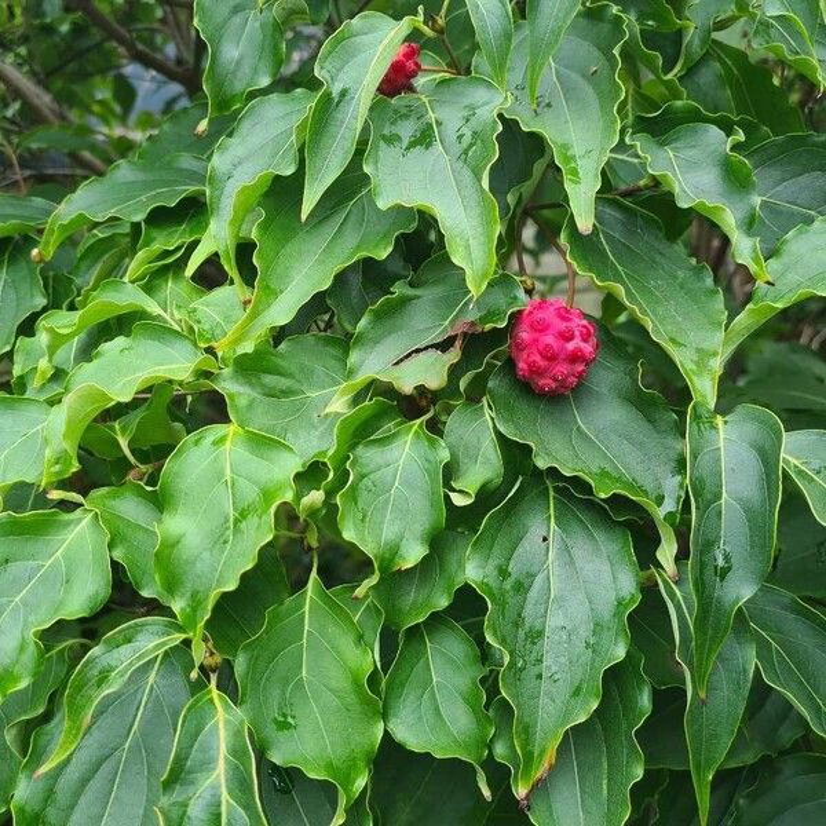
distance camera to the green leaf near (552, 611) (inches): 17.1
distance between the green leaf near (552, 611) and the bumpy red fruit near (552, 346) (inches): 2.6
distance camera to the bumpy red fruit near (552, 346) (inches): 17.4
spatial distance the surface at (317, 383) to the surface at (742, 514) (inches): 4.6
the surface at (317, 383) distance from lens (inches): 18.3
